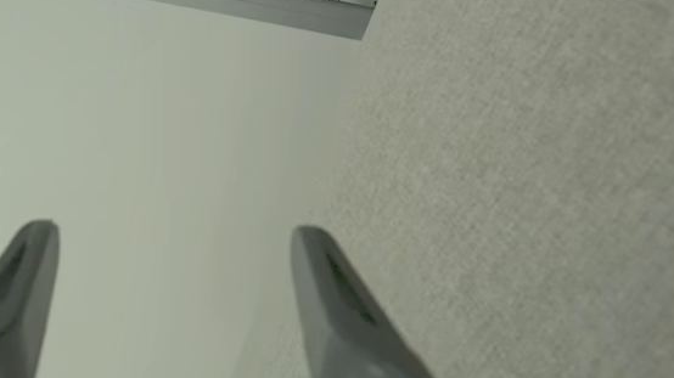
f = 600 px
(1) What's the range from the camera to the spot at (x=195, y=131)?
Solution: 28.4 in
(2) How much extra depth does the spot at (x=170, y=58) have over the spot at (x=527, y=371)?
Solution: 18.4 in
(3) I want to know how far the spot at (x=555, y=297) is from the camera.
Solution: 7.6 in
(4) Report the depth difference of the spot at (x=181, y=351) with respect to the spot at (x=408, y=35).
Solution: 24.4 in
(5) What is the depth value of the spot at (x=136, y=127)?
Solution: 27.5 in
